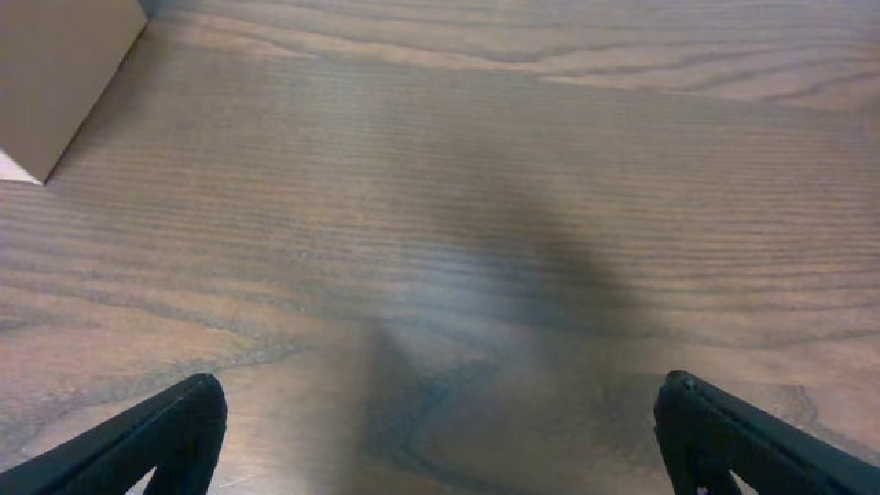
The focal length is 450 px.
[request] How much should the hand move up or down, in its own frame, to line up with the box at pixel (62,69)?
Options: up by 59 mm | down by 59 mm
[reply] up by 59 mm
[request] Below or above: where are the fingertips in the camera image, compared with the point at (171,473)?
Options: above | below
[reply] above
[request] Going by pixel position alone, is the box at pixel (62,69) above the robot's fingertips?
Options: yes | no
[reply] yes
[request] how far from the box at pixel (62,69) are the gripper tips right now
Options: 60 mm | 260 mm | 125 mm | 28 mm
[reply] 260 mm
